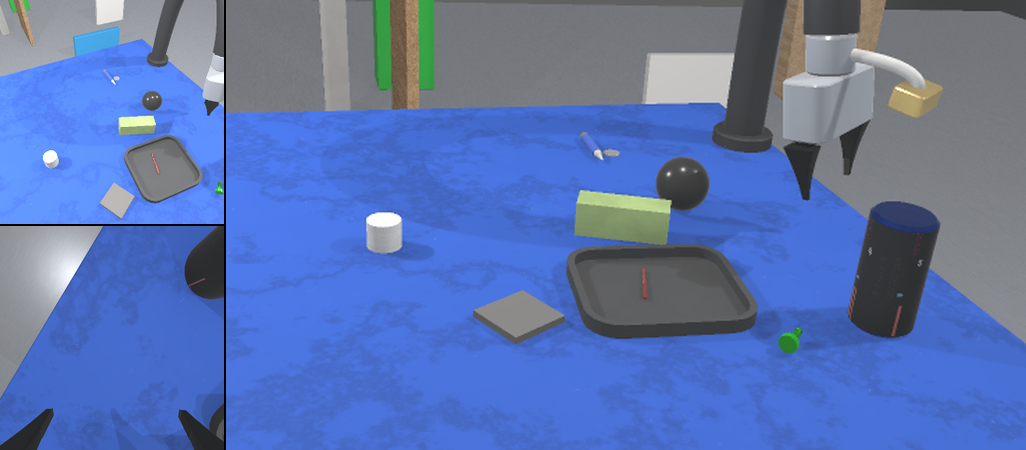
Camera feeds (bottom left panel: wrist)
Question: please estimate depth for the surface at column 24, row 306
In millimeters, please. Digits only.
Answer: 937

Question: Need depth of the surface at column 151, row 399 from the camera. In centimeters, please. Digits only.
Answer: 20.1

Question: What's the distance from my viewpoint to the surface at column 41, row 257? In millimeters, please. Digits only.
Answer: 894

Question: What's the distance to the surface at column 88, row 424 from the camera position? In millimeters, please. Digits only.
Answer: 210

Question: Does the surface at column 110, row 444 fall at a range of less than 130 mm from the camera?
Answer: no

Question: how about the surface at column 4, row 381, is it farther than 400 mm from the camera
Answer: yes

